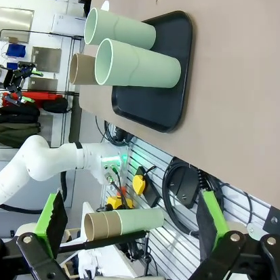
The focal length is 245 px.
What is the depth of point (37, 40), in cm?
391.9
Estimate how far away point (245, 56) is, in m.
0.34
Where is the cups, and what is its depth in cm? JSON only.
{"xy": [138, 66], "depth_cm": 43.4}
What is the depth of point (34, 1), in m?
3.74
